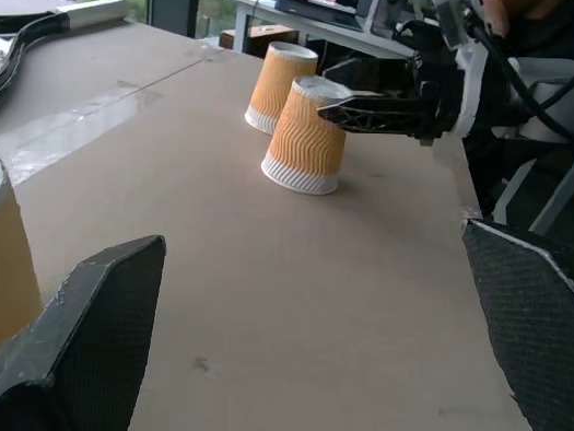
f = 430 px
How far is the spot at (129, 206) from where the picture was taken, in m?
0.300 meters

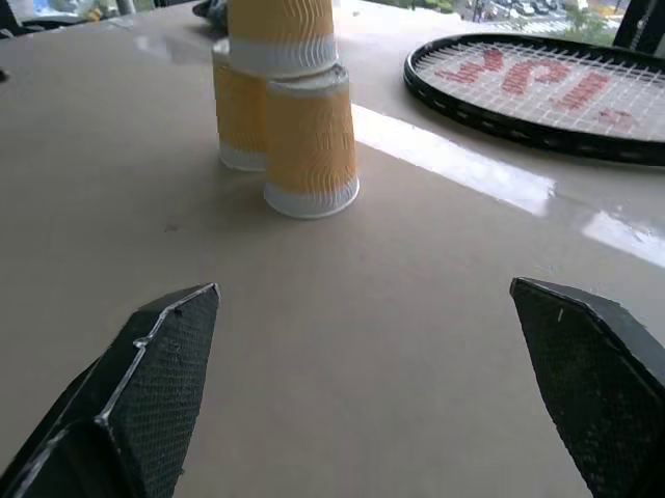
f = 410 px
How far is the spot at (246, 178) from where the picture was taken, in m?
0.309 meters

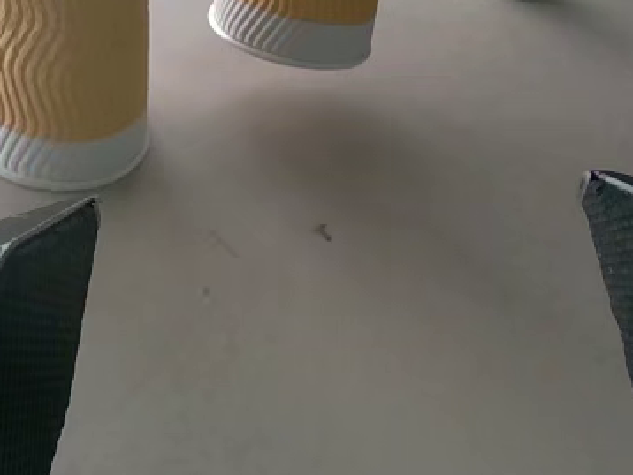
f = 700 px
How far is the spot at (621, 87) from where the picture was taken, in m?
0.402 meters

